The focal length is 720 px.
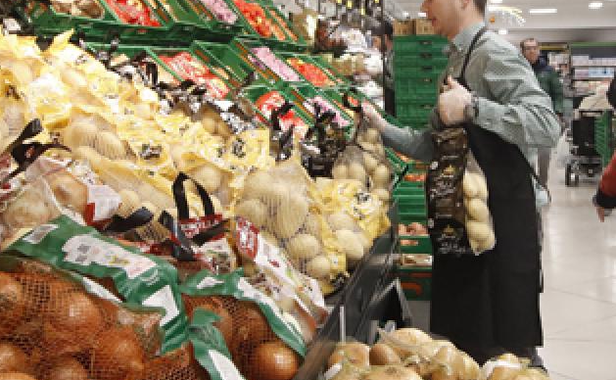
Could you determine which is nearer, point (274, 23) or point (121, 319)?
point (121, 319)

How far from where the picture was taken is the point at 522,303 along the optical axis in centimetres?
244

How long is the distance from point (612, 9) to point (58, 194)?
28.8 metres

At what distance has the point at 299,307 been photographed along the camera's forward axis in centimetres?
141

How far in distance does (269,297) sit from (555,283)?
444 centimetres

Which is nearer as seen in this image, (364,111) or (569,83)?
(364,111)

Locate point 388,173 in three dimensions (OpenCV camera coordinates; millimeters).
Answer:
(330, -67, 2926)

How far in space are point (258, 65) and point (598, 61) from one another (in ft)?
84.7

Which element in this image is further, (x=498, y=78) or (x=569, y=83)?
(x=569, y=83)

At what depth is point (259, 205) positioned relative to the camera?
179 cm

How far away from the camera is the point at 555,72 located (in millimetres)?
8800

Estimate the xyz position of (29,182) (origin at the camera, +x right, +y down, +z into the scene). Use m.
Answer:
(-0.50, -0.02, 1.37)

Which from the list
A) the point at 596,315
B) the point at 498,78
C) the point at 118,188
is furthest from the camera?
the point at 596,315

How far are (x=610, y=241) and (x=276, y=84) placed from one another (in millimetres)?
4240

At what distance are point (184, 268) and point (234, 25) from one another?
283 cm

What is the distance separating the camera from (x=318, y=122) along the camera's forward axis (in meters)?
2.74

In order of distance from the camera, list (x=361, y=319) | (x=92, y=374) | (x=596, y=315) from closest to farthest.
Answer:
(x=92, y=374) → (x=361, y=319) → (x=596, y=315)

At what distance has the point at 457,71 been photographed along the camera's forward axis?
8.26 ft

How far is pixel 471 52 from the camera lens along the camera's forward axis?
2448 millimetres

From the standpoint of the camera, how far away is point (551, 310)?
4.72 m

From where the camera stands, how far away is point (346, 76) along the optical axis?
6088 mm

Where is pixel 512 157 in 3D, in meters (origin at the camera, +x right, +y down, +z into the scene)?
(0.69, -0.11, 2.37)

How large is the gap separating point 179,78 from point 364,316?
1.52m
